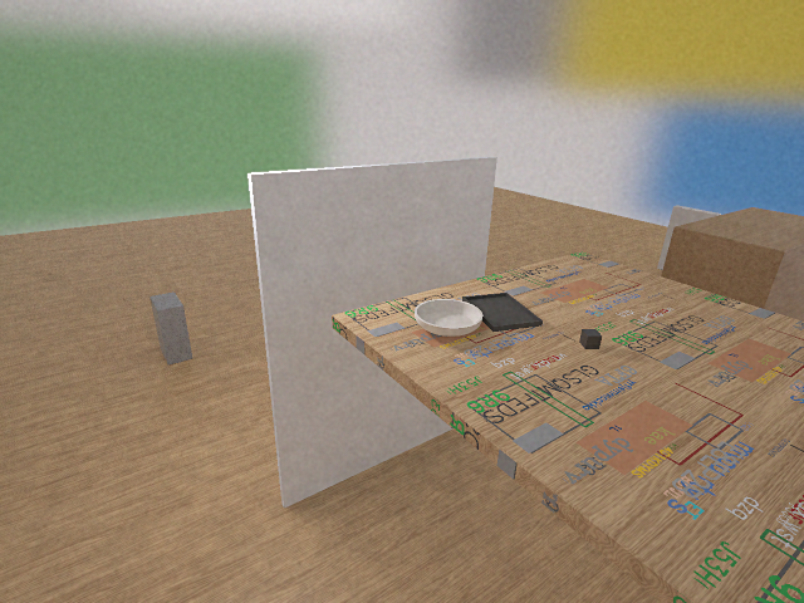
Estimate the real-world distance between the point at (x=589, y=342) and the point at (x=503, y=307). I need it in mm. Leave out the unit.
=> 192
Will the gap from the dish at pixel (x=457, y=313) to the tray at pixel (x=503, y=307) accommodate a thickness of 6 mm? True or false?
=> True.
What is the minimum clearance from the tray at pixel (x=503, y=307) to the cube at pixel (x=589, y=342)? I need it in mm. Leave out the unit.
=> 76
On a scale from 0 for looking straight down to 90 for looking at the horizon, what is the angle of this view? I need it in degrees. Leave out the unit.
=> 66
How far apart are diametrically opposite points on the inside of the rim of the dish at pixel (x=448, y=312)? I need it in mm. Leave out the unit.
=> 113
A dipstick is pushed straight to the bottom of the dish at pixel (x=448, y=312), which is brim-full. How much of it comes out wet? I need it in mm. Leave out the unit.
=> 20
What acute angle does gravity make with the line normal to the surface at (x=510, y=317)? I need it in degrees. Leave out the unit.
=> 4
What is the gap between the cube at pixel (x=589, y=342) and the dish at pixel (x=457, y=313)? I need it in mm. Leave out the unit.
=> 168
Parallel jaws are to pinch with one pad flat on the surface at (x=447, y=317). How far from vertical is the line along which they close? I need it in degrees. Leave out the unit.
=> 2
